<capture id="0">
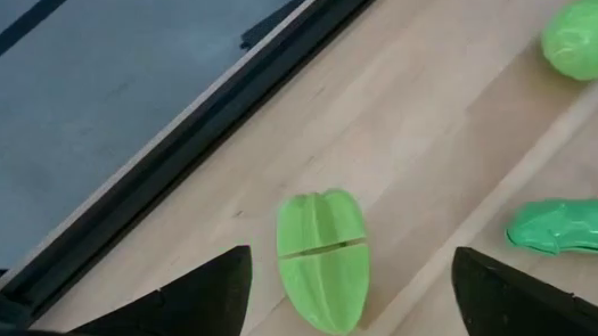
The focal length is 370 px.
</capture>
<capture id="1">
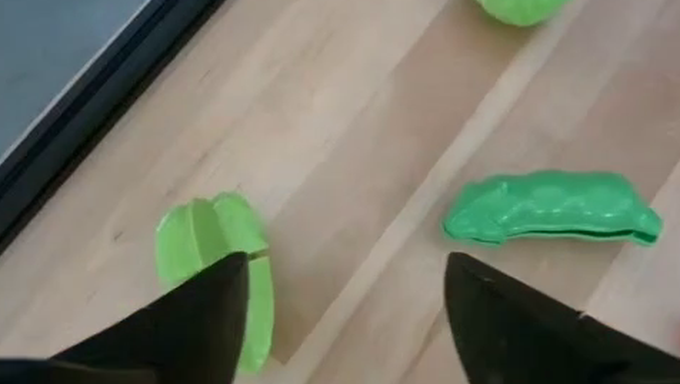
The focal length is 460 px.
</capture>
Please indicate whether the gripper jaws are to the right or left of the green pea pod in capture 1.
Left.

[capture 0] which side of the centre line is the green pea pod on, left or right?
Right.

